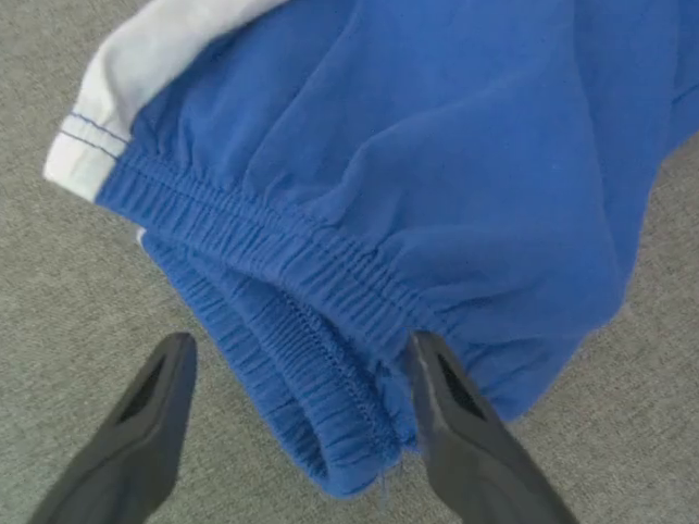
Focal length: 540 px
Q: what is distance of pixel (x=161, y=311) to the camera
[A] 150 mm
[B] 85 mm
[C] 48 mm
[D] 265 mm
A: [A]
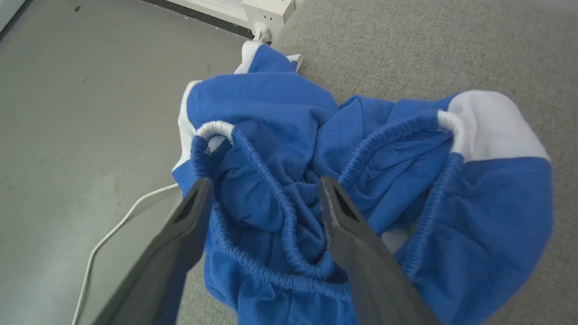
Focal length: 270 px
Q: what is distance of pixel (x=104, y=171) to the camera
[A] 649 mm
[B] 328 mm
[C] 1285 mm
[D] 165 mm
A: [A]
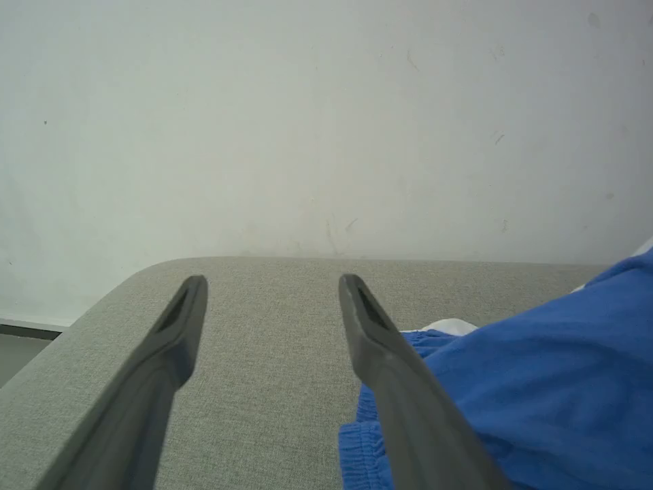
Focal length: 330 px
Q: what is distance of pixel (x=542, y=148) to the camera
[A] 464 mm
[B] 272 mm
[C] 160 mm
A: [A]
